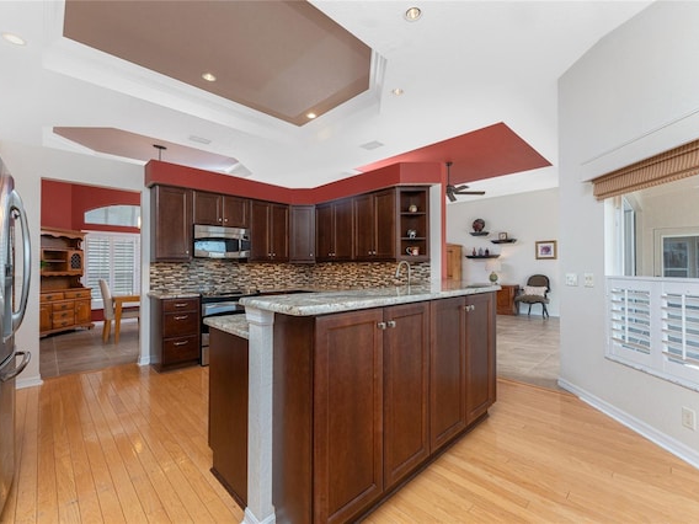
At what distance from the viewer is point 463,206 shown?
29.2 ft

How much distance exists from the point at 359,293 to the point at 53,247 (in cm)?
690

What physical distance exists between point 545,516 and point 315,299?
1515 millimetres

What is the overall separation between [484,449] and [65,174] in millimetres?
4871

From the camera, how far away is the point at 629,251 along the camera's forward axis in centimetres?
250

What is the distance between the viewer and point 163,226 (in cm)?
406

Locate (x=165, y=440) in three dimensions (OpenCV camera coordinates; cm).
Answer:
(-128, 125, 229)

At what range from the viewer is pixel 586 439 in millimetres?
2202

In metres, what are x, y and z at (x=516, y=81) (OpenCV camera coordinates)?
(1.61, -1.74, 3.09)

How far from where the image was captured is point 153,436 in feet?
7.75

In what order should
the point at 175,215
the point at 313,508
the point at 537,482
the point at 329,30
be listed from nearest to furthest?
the point at 313,508
the point at 537,482
the point at 329,30
the point at 175,215

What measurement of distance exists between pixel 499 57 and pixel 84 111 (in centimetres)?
414

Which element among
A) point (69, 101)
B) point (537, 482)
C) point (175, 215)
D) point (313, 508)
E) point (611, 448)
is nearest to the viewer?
point (313, 508)

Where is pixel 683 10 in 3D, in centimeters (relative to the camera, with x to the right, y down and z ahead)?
(210, -158, 198)

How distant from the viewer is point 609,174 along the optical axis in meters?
2.53

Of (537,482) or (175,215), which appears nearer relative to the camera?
(537,482)

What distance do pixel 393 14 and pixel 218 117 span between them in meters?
2.53

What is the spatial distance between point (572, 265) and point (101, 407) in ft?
14.5

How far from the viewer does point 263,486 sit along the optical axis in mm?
1465

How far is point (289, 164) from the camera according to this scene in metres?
5.55

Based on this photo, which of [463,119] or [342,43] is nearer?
[342,43]

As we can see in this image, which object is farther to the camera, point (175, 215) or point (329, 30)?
point (175, 215)

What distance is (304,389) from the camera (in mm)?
1337
